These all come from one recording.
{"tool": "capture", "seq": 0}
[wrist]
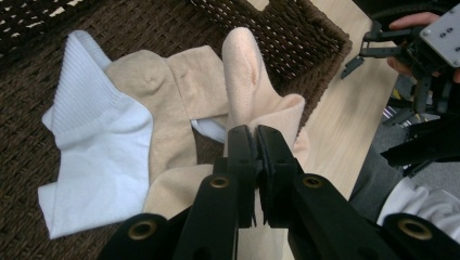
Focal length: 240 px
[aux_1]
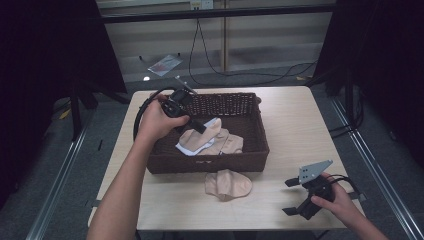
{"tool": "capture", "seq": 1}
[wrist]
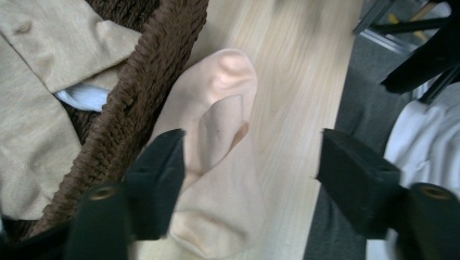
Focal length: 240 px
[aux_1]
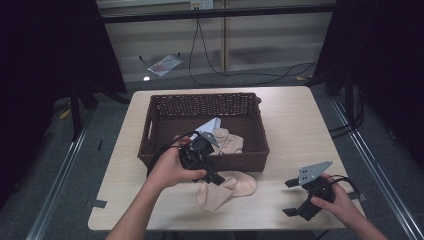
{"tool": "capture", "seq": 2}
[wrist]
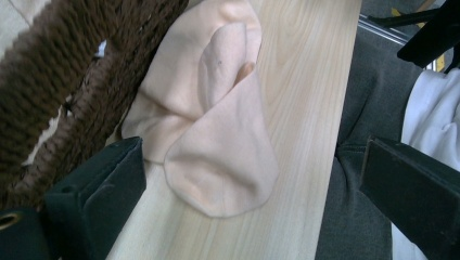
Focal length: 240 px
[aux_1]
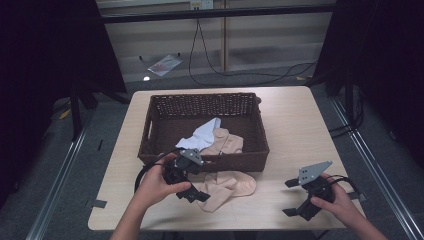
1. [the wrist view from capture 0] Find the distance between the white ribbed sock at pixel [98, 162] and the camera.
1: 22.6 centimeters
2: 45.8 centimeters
1: 22.6 centimeters
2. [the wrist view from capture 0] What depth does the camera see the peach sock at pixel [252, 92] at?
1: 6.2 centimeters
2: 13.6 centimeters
2: 13.6 centimeters
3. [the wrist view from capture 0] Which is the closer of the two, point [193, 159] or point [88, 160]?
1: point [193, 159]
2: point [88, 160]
2: point [88, 160]
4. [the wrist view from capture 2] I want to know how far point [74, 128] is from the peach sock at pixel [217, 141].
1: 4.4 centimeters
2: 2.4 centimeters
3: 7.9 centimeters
3: 7.9 centimeters
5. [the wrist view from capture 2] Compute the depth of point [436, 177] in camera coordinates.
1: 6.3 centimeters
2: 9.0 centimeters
1: 6.3 centimeters
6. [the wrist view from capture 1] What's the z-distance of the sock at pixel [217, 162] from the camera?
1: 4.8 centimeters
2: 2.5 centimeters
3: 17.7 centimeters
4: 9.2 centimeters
3: 17.7 centimeters
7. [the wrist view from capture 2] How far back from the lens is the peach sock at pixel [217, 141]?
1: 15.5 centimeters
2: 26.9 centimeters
1: 15.5 centimeters
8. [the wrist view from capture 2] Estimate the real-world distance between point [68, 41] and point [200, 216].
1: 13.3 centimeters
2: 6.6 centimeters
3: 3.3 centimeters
1: 13.3 centimeters
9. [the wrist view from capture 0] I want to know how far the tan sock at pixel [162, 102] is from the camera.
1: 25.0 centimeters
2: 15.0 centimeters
1: 25.0 centimeters
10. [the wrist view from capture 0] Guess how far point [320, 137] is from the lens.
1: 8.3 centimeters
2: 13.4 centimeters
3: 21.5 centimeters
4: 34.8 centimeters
4: 34.8 centimeters
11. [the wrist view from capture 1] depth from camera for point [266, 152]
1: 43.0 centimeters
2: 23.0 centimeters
2: 23.0 centimeters
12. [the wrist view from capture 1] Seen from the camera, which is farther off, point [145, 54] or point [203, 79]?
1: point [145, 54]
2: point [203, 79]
2: point [203, 79]
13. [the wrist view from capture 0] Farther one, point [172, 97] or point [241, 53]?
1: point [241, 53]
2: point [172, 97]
2: point [172, 97]
